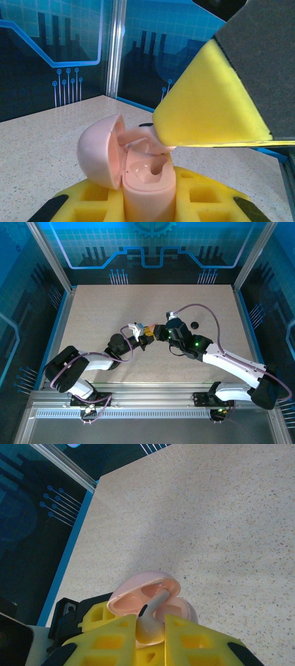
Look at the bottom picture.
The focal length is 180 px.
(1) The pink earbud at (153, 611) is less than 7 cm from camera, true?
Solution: no
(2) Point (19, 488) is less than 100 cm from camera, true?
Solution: yes
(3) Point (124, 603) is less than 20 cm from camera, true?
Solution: yes
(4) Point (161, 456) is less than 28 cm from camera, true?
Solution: no
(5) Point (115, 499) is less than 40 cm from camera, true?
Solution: no
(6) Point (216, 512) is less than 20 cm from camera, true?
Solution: no
